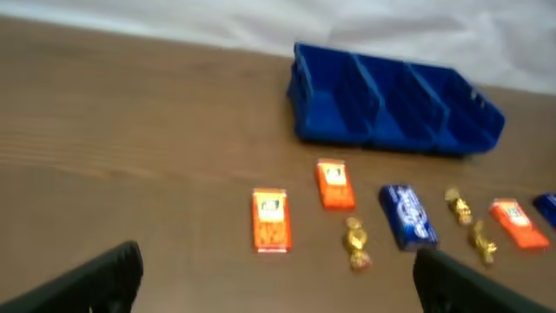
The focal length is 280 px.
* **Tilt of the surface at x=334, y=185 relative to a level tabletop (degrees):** 1°
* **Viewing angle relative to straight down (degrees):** 47°
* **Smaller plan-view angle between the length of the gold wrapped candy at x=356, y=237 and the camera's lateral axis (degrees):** 85°
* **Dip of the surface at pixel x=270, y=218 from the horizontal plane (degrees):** 1°
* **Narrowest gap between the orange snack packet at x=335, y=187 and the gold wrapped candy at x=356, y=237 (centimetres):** 1.6 cm
